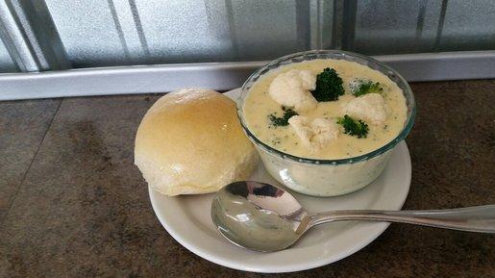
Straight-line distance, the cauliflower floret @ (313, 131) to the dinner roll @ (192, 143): 2.9 in.
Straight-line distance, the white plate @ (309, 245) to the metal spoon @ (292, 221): 0.7 in.
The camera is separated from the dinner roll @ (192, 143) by 18.5 in.
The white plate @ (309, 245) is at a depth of 17.7 in.
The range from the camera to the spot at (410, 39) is 22.7 in.
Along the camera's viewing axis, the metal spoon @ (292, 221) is 18.0 in out.
